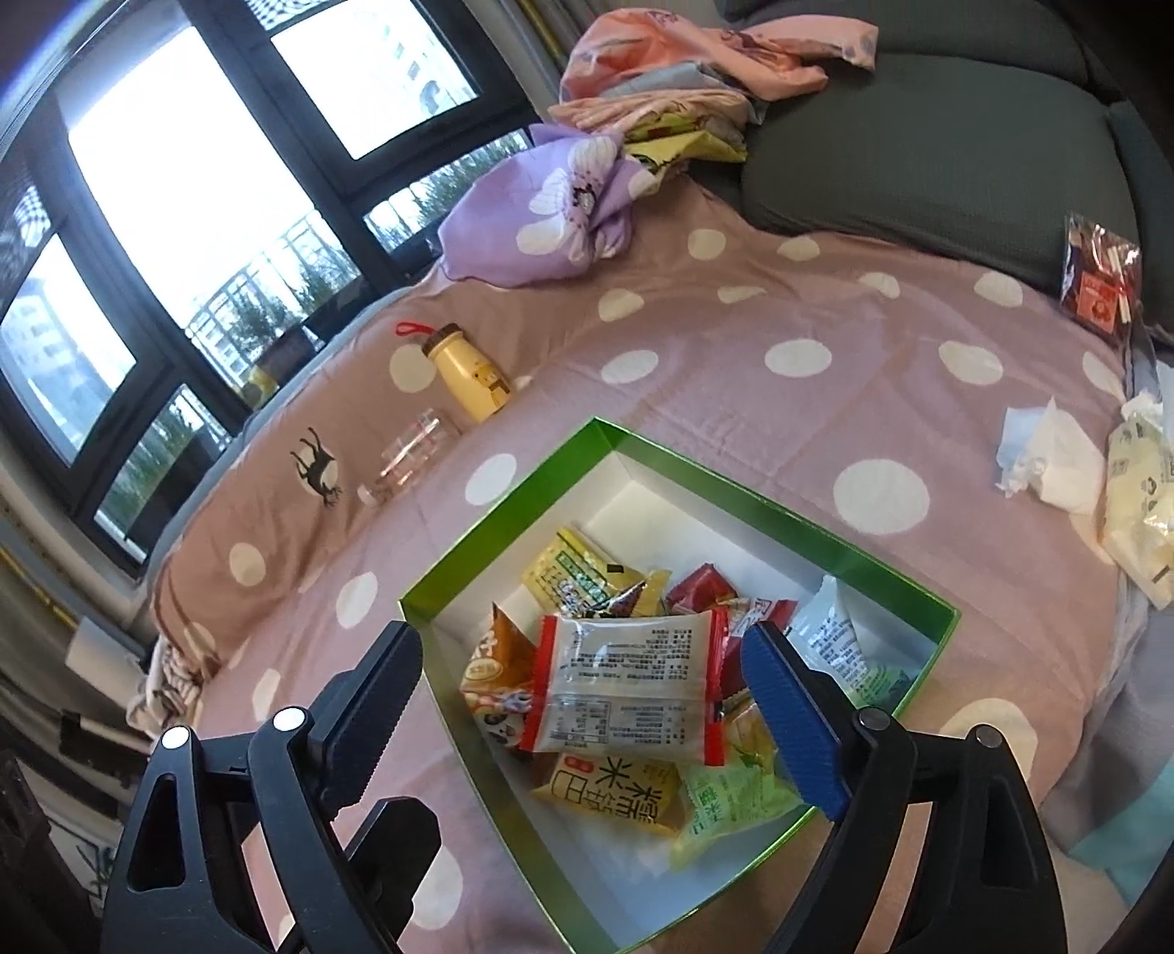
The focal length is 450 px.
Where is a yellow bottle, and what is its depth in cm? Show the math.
Pixel: (470, 375)
Endpoints: (446, 387), (485, 354)
Apparent span = √((485 − 446)² + (387 − 354)²) = 51 px
Physical span ≈ 6.8 cm
Distance from the camera = focal length × physical span ÷ apparent span = 450 × 6.8 ÷ 51 = 60.0 cm
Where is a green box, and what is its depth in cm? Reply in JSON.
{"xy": [507, 514], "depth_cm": 31.7}
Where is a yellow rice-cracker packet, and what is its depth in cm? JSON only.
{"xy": [613, 793], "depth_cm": 18.4}
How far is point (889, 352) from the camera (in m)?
0.333
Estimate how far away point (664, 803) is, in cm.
17.5
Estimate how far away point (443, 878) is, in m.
0.206
